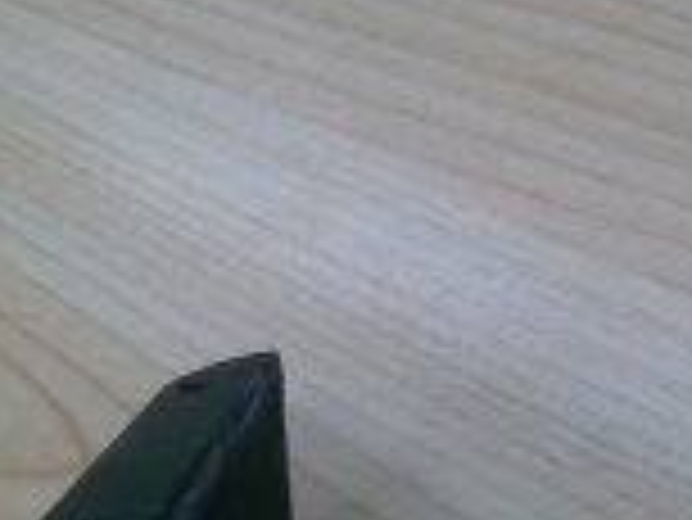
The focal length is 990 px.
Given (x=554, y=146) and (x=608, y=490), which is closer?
(x=608, y=490)

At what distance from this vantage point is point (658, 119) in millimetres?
134

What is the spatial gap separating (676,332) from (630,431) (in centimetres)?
1.5

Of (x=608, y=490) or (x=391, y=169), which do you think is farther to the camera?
(x=391, y=169)

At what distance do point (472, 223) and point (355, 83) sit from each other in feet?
0.101

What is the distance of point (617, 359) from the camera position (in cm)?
11.4

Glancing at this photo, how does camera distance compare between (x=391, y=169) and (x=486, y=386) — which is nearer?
(x=486, y=386)

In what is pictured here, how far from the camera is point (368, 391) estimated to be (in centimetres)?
11.6

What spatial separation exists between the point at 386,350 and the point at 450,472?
18 mm

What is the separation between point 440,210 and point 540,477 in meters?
0.040

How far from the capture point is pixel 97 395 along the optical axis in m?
0.122

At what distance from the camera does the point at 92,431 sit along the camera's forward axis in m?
0.119

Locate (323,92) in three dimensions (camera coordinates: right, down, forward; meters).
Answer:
(-0.002, -0.024, 0.145)

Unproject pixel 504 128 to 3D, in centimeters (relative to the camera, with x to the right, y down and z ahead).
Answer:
(2.2, -1.8, 13.7)

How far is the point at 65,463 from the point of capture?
117 mm

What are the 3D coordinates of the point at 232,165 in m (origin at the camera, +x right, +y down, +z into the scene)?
(-0.015, -0.013, 0.140)

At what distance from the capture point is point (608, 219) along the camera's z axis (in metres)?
0.126

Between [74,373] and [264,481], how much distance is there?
48 mm

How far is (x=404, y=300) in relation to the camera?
0.123 meters

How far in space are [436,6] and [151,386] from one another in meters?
0.072

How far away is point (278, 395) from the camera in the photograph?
8.8 cm
